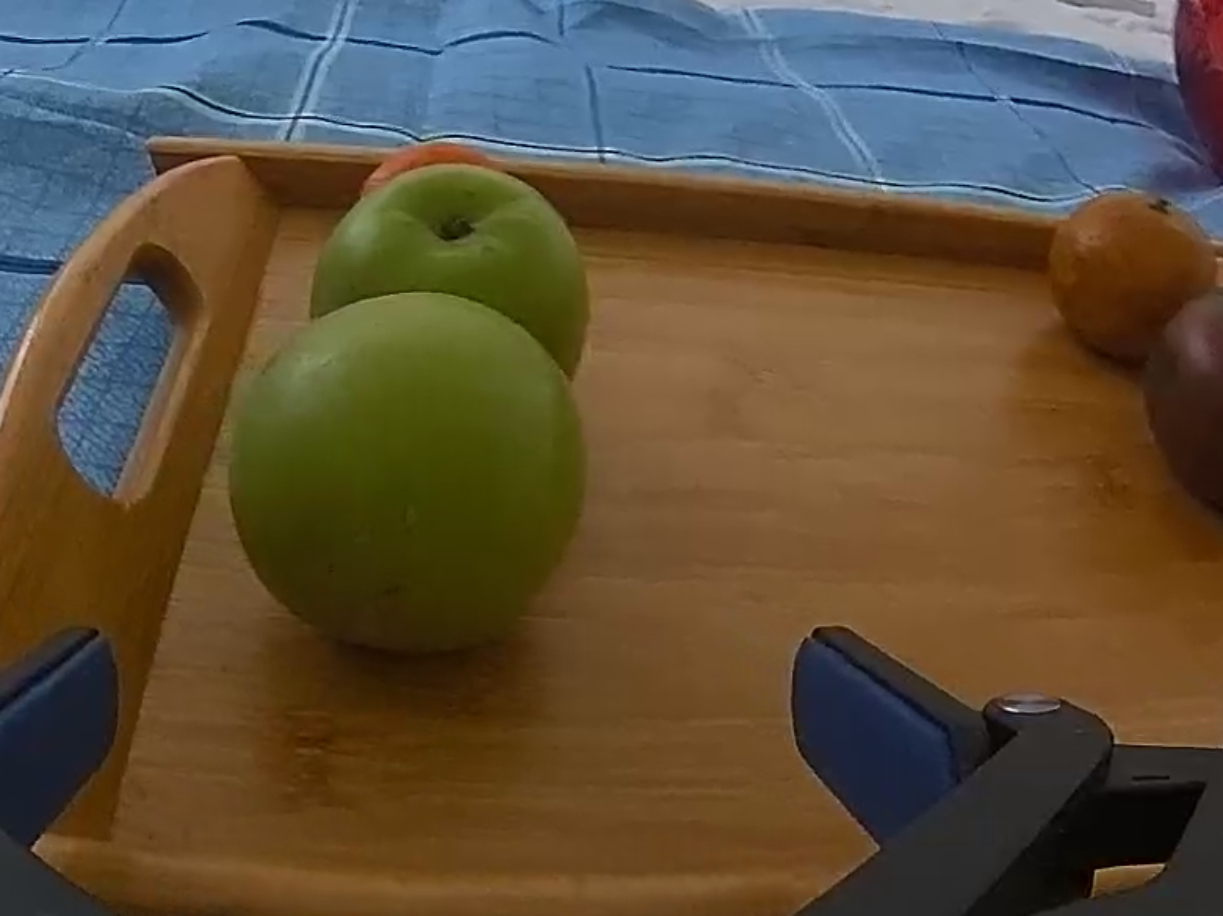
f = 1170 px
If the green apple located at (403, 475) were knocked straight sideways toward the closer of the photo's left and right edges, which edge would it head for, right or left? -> Left
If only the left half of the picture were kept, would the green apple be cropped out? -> No
